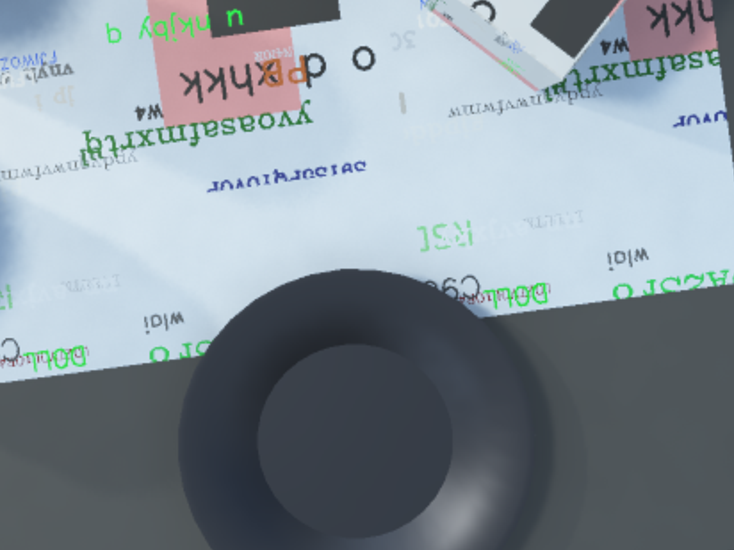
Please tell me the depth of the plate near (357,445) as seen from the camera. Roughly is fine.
Relative to the camera, the plate near (357,445) sits at a depth of 620 mm.
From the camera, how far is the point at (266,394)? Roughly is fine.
The point at (266,394) lies at roughly 617 mm from the camera.
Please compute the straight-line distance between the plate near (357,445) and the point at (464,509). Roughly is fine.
The estimated distance from the point at (464,509) to the plate near (357,445) is 50 mm.
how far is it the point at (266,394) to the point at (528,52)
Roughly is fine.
The direct distance between the point at (266,394) and the point at (528,52) works out to 178 mm.
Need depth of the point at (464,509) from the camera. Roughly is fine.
In camera coordinates, the point at (464,509) has a depth of 617 mm.
